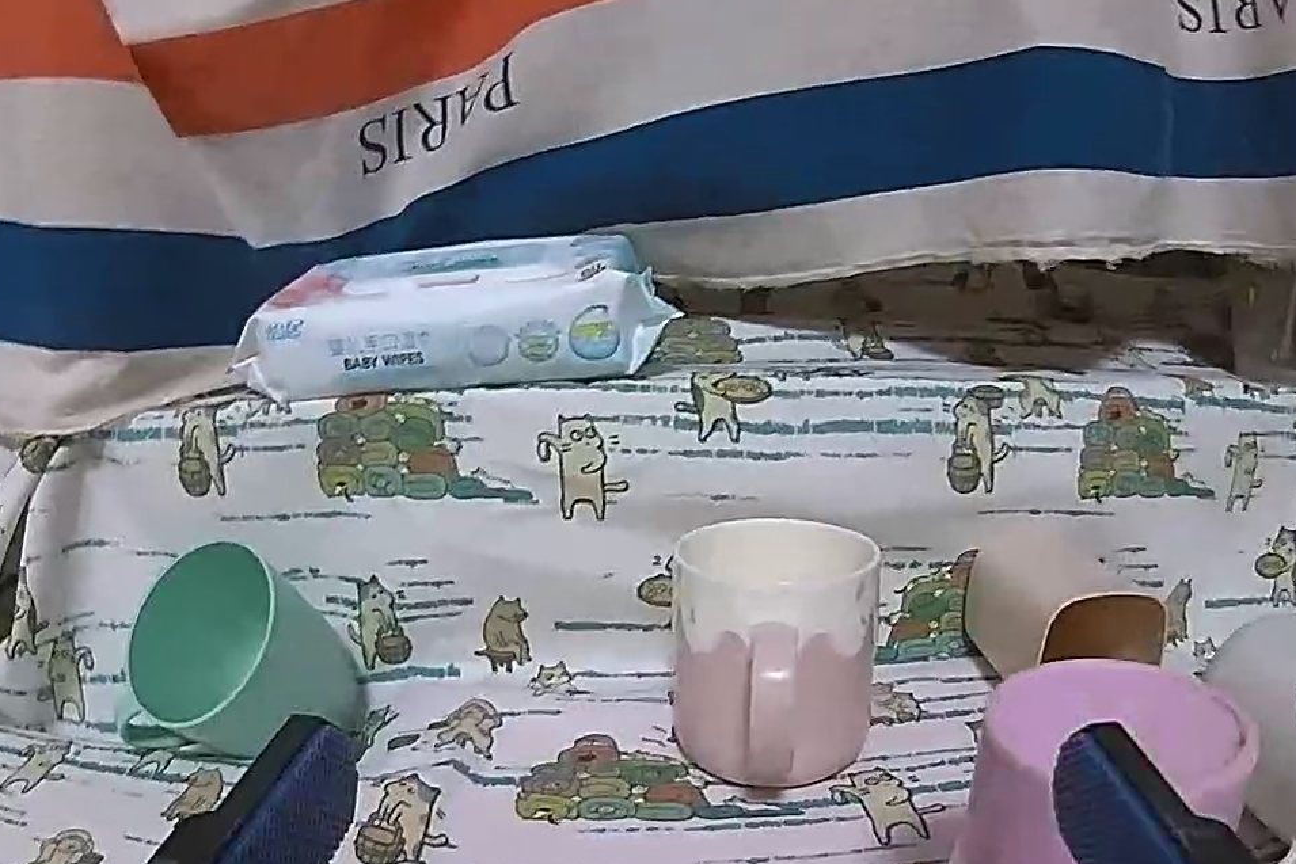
1. Going by the photo, to move the green cup at pixel 230,650 to where the pink drip mug at pixel 772,650 is, would you go right or left?
right
2. Is the pink drip mug at pixel 772,650 more than 19cm wide from edge to edge?
no
